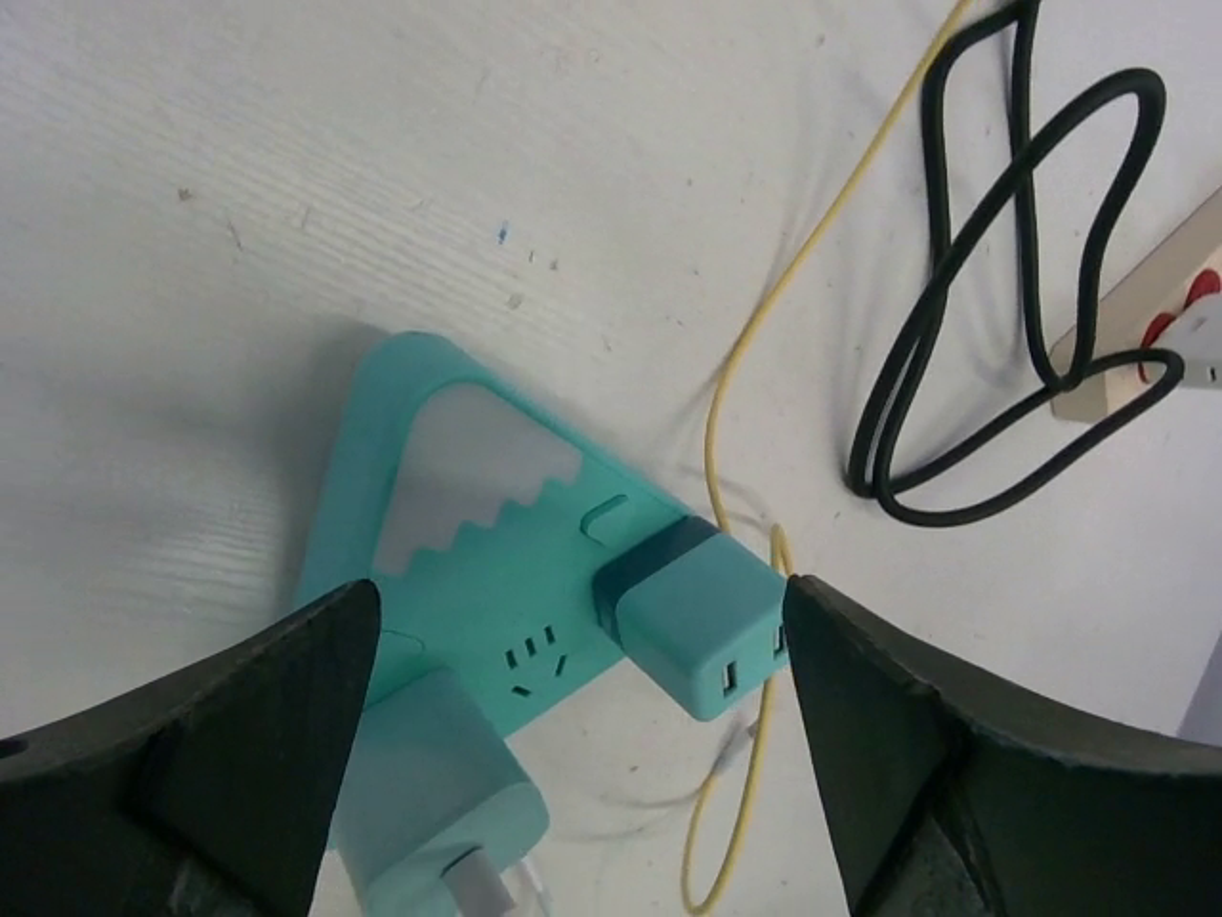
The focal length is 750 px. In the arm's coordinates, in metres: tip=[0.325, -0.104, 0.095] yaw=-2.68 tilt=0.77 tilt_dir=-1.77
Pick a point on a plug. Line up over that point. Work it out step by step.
Plug: at (690, 602)
Spot straight below the gripper: (501, 527)
Gap right in the image ≈ 0.044 m
Gap up in the image ≈ -0.023 m
Image right, in the arm's axes = (cos(yaw), sin(yaw)) = (cos(-2.68), sin(-2.68)) = (-0.895, -0.445)
Image up, in the arm's axes = (-sin(yaw), cos(yaw)) = (0.445, -0.895)
Move = gap right × image right + gap up × image up = 0.044 × (-0.895, -0.445) + (-0.023) × (0.445, -0.895) = (-0.050, 0.001) m
Goal = tip + move = (0.325, -0.104) + (-0.050, 0.001) = (0.275, -0.103) m
Length of the move = √((-0.050)² + 0.001²) = 0.050 m
Lined up before moving (within 0.02 m)? 0.050 ≥ 0.02, so no
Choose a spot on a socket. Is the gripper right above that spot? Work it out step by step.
Socket: at (1156, 285)
Spot straight below the gripper: (501, 527)
Gap right in the image ≈ 0.384 m
Gap up in the image ≈ 0.057 m
Image right, in the arm's axes = (cos(yaw), sin(yaw)) = (cos(-2.68), sin(-2.68)) = (-0.895, -0.445)
Image up, in the arm's axes = (-sin(yaw), cos(yaw)) = (0.445, -0.895)
Move = gap right × image right + gap up × image up = 0.384 × (-0.895, -0.445) + 0.057 × (0.445, -0.895) = (-0.318, -0.222) m
Goal = tip + move = (0.325, -0.104) + (-0.318, -0.222) = (0.007, -0.326) m
Length of the move = √((-0.318)² + (-0.222)²) = 0.388 m
Lined up (within 0.02 m)? 0.388 ≥ 0.02, so no
